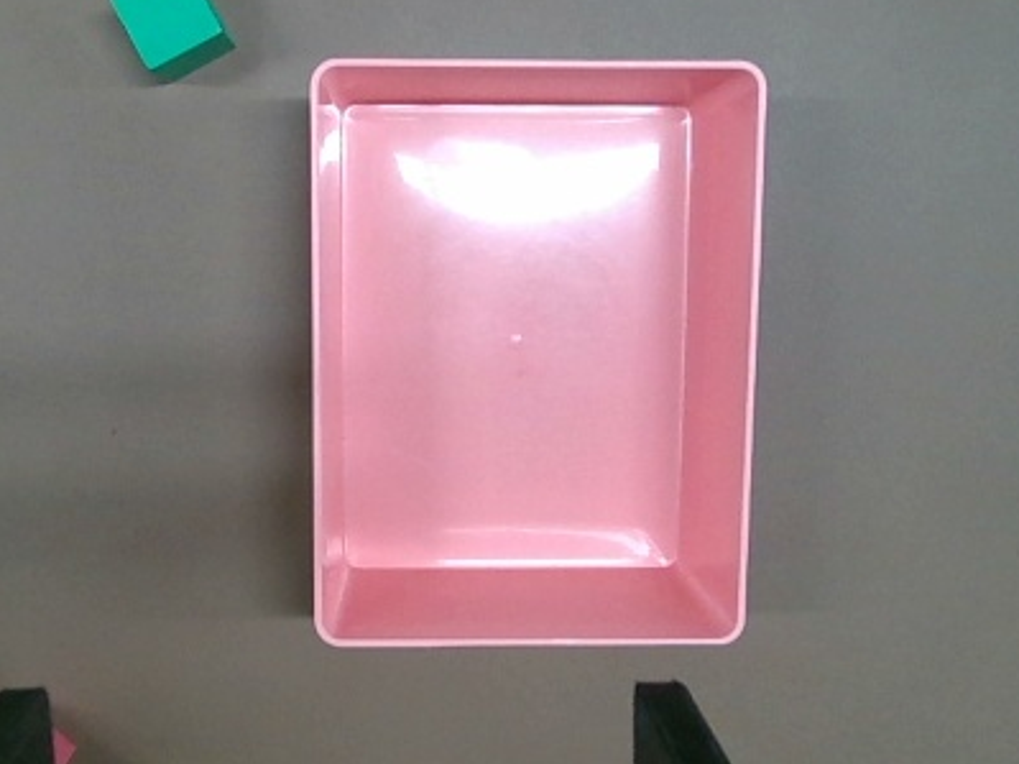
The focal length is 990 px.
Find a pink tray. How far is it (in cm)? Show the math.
Pixel: (736, 364)
Edge pixels: (537, 62), (537, 645)
Span in pixels = 645 - 62 = 583 px
Actual span: about 32.2 cm
Depth = focal length * actual span / span in pixels = 990 * 32.2 / 583 = 54.7 cm
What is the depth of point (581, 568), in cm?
64.0
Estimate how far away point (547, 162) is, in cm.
61.6
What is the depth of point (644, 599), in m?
0.60
